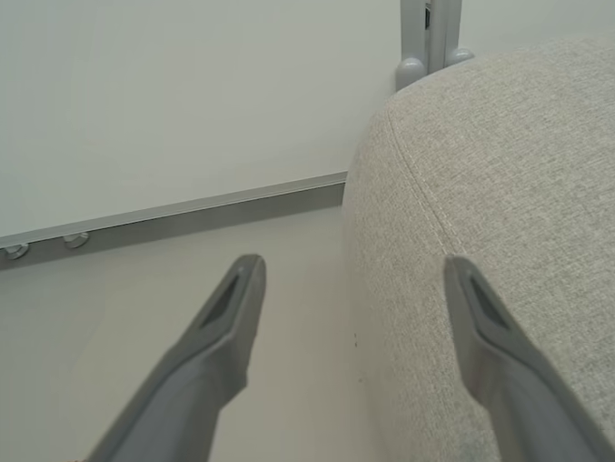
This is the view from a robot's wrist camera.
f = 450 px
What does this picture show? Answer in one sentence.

Two grey gripper fingers are in front of a rounded, light grey fabric-covered object, with a pale floor and a white panel-like surface behind.

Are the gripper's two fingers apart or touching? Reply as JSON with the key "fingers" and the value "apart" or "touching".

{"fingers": "apart"}

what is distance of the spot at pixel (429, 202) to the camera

9.5 inches

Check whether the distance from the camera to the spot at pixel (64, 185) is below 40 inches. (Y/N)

Y

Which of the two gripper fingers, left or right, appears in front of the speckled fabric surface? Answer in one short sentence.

The right finger appears in front of the fabric surface.

